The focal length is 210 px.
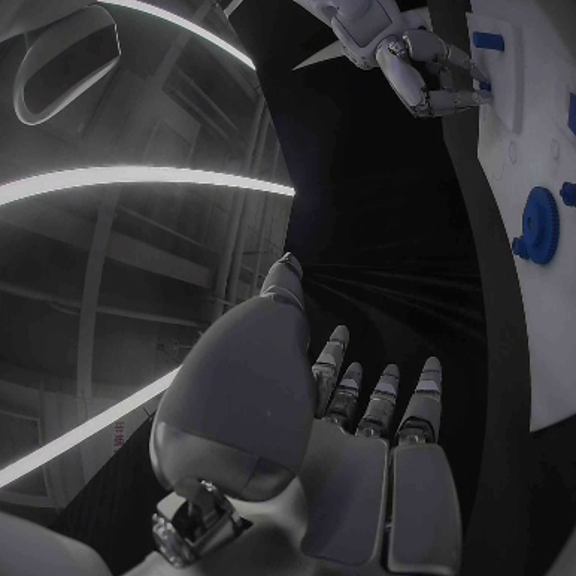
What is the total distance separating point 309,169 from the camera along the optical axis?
1.673 m

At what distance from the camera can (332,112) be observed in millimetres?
1250

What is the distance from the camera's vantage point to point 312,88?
121.9 cm

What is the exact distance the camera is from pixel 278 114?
4.948 feet

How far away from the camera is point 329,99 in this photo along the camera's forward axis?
3.942 feet

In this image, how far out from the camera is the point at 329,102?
1.217 m

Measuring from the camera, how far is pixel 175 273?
218.1cm

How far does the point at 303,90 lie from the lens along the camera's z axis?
1.262 m

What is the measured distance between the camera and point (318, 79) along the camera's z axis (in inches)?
45.28
